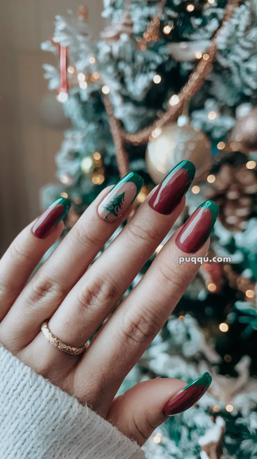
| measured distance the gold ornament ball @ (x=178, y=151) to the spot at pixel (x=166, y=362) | 282 mm |
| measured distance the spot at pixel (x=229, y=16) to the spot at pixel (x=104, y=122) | 214 mm |
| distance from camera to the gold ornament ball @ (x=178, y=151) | 391 mm |
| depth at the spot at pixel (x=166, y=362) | 450 mm |
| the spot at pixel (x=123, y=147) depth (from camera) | 498 mm |
